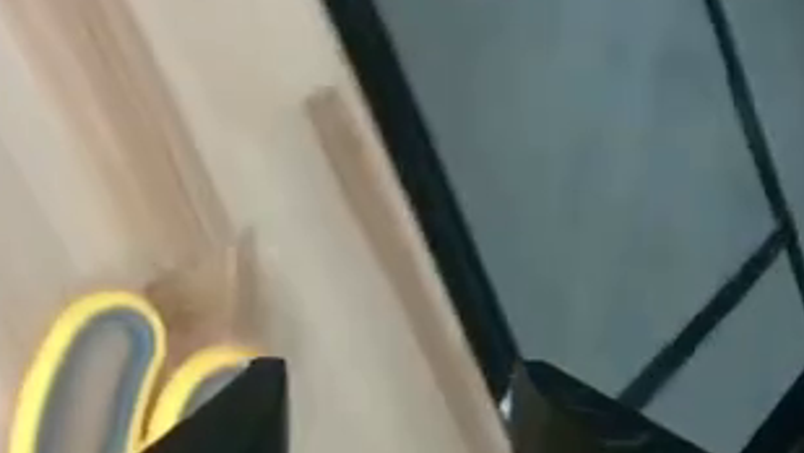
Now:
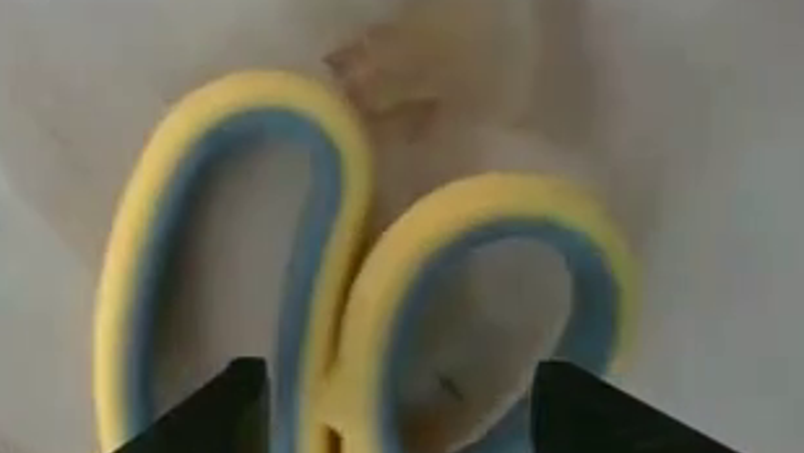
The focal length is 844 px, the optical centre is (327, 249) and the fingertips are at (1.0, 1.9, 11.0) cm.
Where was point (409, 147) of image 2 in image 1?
[183, 339]
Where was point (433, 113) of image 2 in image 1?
[192, 317]
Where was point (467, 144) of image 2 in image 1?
[211, 340]
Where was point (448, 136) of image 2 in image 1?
[202, 335]
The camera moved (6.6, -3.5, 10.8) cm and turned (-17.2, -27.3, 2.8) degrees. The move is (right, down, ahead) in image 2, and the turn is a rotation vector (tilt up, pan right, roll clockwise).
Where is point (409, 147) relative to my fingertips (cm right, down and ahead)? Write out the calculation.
Same point in image 1: (183, 339)
Lens distortion: small
With the camera's turn undone = (183, 339) rotated by (17.2, 27.3, -2.8) degrees = (597, 74)
Shift in x = 597 - 409 = 188 px
Pixels from centre = 597 - 327 = 270 px
Depth = (focal length * move right - pixels from centre * move ahead) / shift = (844 * 6.6 - 270 * 10.8) / 188 = (5570.4 - 2916) / 188 = 2654.4 / 188 = 14.1 cm
Right of the camera = (x - centre x) * depth / focal length = (409 - 327) * 14.1 / 844 = 1.4 cm
Down from the camera = (y - centre y) * depth / focal length = (147 - 249) * 14.1 / 844 = -1.7 cm
Offset = (right, down, depth) - fingertips = (1.4, -1.7, 14.1) - (1.0, 1.9, 11.0) = (0.4, -3.6, 3.1) cm
Is that point where the fingertips would close? no
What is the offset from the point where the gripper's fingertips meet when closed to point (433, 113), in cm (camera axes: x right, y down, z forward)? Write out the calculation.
Same point in image 1: (192, 317)
Lens distortion: small
With the camera's turn undone = (192, 317) rotated by (17.2, 27.3, -2.8) degrees = (607, 49)
Shift in x = 607 - 433 = 174 px
Pixels from centre = 607 - 327 = 280 px
Depth = (focal length * move right - pixels from centre * move ahead) / shift = (844 * 6.6 - 280 * 10.8) / 174 = (5570.4 - 3024) / 174 = 2546.4 / 174 = 14.6 cm
Right of the camera = (x - centre x) * depth / focal length = (433 - 327) * 14.6 / 844 = 1.8 cm
Down from the camera = (y - centre y) * depth / focal length = (113 - 249) * 14.6 / 844 = -2.4 cm
Offset = (right, down, depth) - fingertips = (1.8, -2.4, 14.6) - (1.0, 1.9, 11.0) = (0.8, -4.3, 3.6) cm
Is that point where the fingertips would close? no
